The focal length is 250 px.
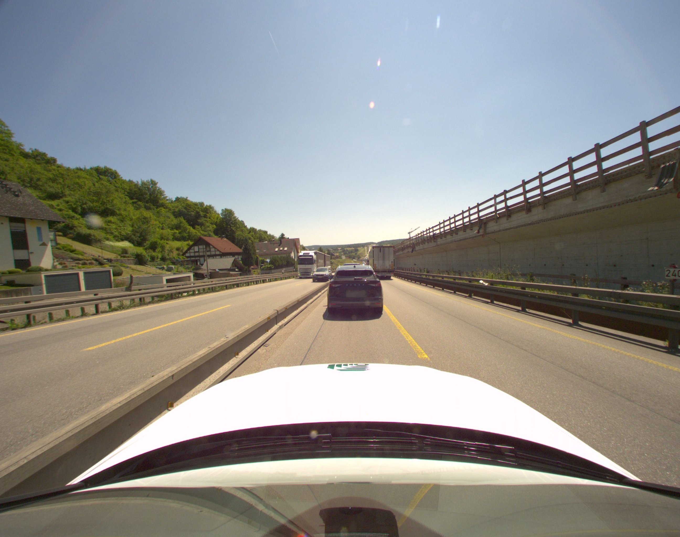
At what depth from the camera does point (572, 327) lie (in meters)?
6.06

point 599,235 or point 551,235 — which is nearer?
point 599,235

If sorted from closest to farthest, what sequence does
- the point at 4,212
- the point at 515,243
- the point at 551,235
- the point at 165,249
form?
1. the point at 551,235
2. the point at 515,243
3. the point at 4,212
4. the point at 165,249

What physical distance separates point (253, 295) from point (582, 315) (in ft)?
46.7

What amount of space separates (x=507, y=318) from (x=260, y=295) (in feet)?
39.0

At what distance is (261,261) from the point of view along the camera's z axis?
74.0 m

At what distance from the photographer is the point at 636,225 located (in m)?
8.93

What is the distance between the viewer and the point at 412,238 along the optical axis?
123ft

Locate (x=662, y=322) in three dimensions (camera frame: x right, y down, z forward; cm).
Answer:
(558, 96, 446)

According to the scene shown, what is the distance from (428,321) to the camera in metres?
6.84

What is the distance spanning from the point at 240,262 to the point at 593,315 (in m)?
60.3

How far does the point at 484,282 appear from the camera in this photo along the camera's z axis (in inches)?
423

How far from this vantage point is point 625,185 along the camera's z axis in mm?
8270

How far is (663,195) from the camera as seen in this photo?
731 cm

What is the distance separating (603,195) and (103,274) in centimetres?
3931

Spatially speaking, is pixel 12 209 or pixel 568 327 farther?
pixel 12 209

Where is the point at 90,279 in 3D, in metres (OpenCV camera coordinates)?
(-25.78, 1.21, 25.79)

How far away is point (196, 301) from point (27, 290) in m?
20.5

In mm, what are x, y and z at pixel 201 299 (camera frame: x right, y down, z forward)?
(-7668, 1699, 13655)

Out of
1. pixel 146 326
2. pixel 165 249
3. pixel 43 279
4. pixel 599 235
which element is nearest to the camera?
pixel 146 326

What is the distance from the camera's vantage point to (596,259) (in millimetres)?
10484

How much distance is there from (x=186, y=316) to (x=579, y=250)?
16.0 meters

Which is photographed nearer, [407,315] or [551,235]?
[407,315]
